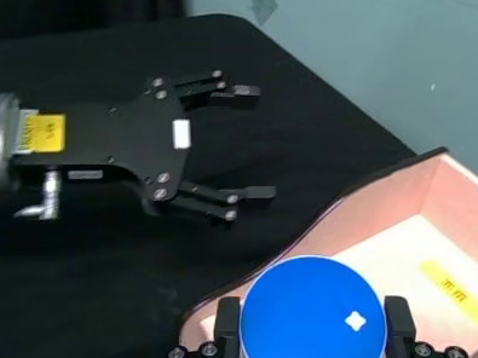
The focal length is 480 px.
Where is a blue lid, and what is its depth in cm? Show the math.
Location: (311, 318)
Edge pixels: (240, 328), (385, 328)
Apparent size = 385 − 240 = 145 px
Actual size ≈ 4.6 cm
Distance = focal length × actual size / apparent size = 480 × 4.6 / 145 = 15.2 cm
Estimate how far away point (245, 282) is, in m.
0.259
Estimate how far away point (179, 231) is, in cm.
41.0
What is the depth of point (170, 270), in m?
0.377
